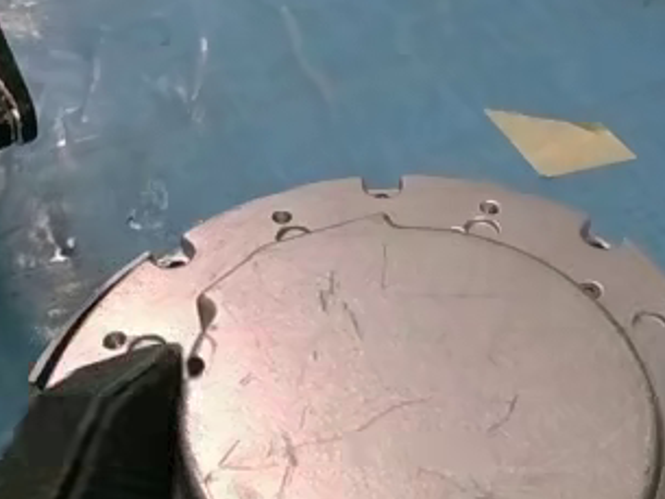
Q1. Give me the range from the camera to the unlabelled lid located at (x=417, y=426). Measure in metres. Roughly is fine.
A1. About 0.09 metres.

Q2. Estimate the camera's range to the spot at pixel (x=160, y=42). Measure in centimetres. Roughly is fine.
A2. The camera is 24 centimetres from the spot at pixel (x=160, y=42).

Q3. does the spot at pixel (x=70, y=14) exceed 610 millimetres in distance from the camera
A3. Nope

